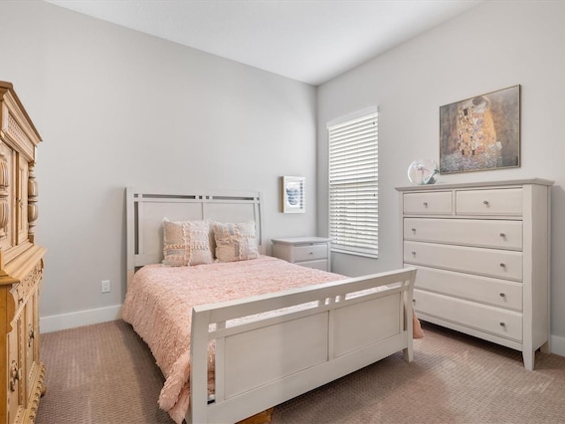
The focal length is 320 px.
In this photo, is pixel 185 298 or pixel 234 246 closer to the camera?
pixel 185 298

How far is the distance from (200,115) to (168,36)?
82cm

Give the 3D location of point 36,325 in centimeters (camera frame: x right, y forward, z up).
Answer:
(-134, 178, -62)

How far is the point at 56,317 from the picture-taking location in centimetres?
286

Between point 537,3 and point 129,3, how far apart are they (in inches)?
130

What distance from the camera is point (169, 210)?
3.35 m

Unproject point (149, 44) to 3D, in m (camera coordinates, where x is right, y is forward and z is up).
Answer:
(-1.35, 3.28, 1.70)

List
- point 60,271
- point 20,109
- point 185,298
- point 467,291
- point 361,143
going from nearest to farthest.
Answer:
point 20,109 → point 185,298 → point 467,291 → point 60,271 → point 361,143

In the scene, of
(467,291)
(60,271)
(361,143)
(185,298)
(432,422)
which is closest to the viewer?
(432,422)

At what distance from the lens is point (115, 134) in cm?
313

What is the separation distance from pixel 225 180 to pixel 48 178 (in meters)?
1.66

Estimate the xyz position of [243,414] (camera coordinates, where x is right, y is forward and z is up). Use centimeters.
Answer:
(-18, 146, -92)

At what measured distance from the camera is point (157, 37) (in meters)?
3.32

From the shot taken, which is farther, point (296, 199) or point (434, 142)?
point (296, 199)

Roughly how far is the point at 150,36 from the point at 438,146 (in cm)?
309

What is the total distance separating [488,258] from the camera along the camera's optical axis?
229cm

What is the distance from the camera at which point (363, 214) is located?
3.89 metres

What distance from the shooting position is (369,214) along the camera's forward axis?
381 centimetres

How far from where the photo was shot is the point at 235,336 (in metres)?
1.44

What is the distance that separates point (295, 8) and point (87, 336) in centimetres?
335

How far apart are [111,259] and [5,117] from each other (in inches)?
91.8

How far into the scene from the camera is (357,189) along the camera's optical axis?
3976 millimetres

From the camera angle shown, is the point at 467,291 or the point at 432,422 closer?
the point at 432,422
